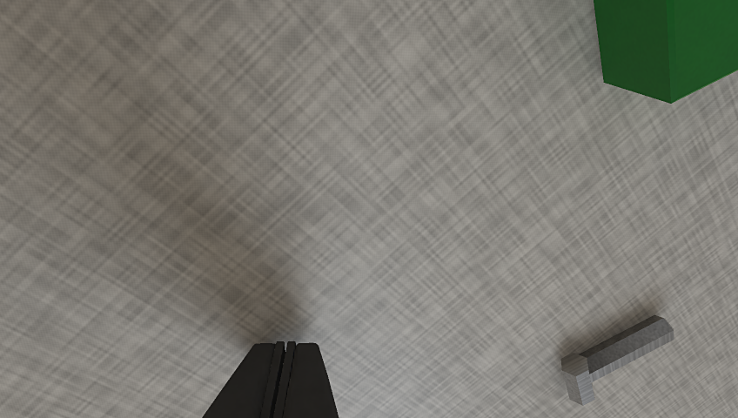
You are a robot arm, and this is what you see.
- the hex key seen at [613, 356] depth from viewpoint (m): 0.145
- camera-to-spot at pixel [645, 239] distance (m): 0.135
- camera depth of the spot at pixel [338, 9] (m): 0.087
- the spot at pixel [331, 364] depth estimate (m): 0.125
- closer: the spot at pixel [627, 339] or the spot at pixel [501, 70]: spot at pixel [501, 70]
- the hex key seen at [613, 356]–the spot at pixel [331, 364] distance (m): 0.087
